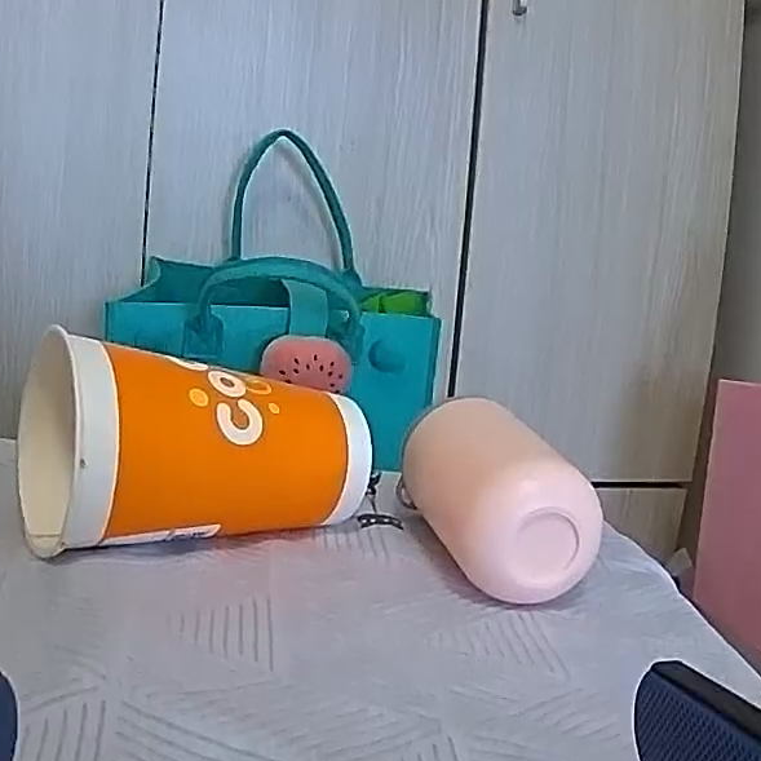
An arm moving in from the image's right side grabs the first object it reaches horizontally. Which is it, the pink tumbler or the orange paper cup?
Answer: the pink tumbler
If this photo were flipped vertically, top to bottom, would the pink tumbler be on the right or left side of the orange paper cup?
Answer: right
